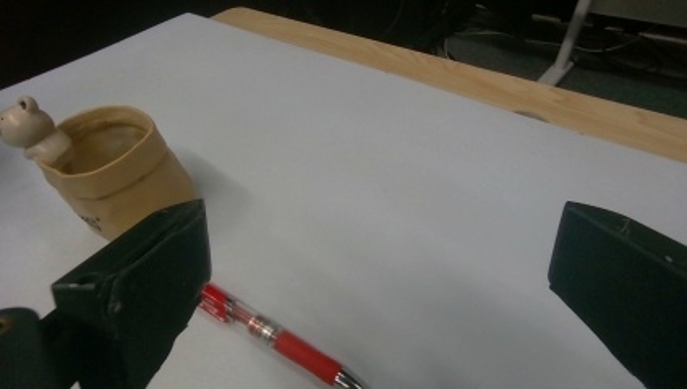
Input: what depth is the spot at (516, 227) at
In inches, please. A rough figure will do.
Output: 9in
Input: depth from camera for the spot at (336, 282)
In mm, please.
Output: 223mm
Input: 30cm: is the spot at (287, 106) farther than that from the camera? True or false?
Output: true
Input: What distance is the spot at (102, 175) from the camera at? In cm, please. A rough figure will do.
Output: 20cm
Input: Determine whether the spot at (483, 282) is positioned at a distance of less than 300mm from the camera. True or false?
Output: true
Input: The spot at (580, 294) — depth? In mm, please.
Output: 80mm
